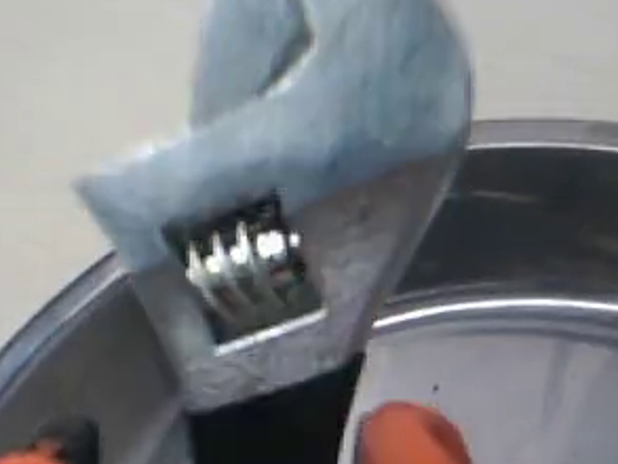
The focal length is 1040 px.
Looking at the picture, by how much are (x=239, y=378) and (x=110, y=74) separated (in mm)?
209

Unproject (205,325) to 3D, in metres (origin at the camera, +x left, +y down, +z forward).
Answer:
(0.010, 0.009, 0.101)

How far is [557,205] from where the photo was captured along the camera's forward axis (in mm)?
227

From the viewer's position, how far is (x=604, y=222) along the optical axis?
0.747 ft

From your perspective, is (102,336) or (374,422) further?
(102,336)

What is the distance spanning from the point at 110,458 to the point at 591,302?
4.24 inches

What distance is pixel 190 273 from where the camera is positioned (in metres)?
0.10

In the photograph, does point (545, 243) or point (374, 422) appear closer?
point (374, 422)

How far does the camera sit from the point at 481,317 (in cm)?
23.4

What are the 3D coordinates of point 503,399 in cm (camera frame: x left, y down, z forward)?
(-4.0, 3.5, 22.3)

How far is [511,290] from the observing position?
0.23 meters

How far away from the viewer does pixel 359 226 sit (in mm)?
99

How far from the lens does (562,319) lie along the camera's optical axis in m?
0.23

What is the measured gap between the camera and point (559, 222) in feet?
0.75

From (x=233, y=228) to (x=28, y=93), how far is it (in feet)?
0.70

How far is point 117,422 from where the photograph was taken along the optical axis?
0.694 ft

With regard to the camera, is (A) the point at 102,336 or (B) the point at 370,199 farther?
(A) the point at 102,336

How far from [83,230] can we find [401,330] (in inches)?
3.32

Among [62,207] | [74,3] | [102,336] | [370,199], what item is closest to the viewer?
[370,199]

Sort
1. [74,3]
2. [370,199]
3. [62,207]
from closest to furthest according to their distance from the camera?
[370,199]
[62,207]
[74,3]

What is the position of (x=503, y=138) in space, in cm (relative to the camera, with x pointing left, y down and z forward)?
(-4.0, -1.9, 21.8)

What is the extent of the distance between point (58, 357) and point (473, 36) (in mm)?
160

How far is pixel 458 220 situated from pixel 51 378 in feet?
0.31
